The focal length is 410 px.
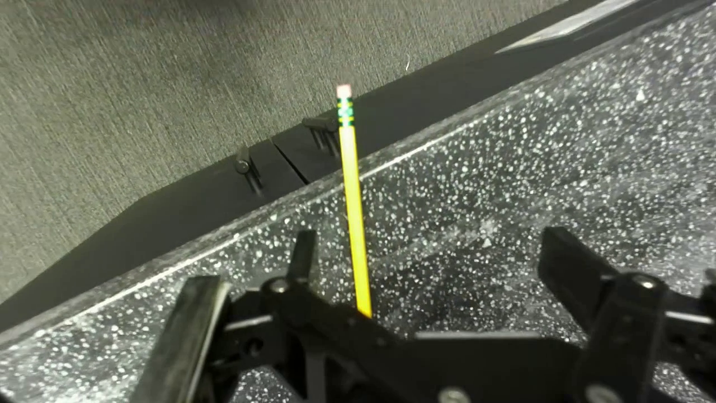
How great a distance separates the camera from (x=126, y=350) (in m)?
0.199

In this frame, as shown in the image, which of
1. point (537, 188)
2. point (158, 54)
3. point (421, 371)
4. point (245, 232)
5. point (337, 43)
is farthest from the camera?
point (337, 43)

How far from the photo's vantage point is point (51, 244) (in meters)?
0.970

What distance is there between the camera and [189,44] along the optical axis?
96.5cm

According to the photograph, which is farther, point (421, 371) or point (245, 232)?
point (245, 232)

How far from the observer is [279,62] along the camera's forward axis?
1.021 m

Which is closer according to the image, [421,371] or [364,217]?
[421,371]

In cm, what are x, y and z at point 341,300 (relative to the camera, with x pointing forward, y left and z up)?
(21.9, 0.9, -5.2)

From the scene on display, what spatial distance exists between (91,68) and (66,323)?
3.098 feet

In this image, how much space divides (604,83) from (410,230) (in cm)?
13.5

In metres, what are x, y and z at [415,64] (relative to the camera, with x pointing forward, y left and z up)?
(1.104, -0.152, 0.373)

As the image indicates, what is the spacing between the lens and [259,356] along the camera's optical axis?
11.4 cm

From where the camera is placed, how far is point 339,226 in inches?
8.30

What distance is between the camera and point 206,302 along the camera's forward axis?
105mm

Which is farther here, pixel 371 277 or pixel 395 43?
pixel 395 43

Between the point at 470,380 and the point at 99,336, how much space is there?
0.188m

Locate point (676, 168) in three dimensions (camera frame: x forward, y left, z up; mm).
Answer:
(248, -192, 21)

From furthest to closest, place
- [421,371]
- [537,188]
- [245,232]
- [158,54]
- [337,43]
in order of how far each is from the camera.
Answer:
[337,43], [158,54], [537,188], [245,232], [421,371]

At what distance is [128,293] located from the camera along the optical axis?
0.638 feet

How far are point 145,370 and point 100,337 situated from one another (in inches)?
5.42

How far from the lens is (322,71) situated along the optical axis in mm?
1049

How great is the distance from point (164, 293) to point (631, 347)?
0.617 ft

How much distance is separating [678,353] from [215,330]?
0.127 metres
